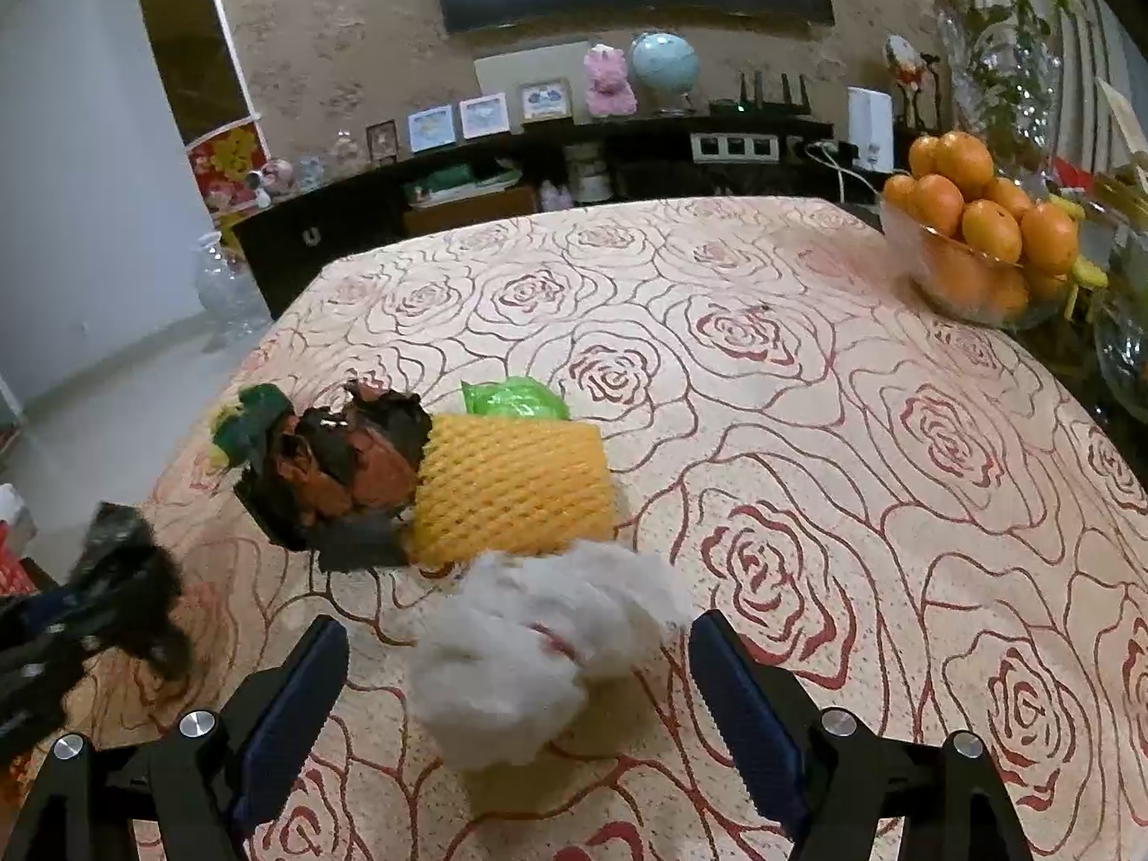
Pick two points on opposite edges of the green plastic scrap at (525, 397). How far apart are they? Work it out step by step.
Physical size ~ 4.9 cm
Edges: (462, 394), (562, 399)
Size in pixels = sqrt((562 - 462)**2 + (399 - 394)**2) = 100 px
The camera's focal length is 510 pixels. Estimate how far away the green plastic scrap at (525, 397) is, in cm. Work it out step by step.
Distance = focal length * physical size / size in pixels = 510 * 4.9 / 100 = 25.0 cm
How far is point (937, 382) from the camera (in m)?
0.219
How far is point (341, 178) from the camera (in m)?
1.137
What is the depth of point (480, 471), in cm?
19.8
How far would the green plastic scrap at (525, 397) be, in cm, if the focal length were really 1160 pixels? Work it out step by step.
Distance = focal length * physical size / size in pixels = 1160 * 4.9 / 100 = 56.8 cm
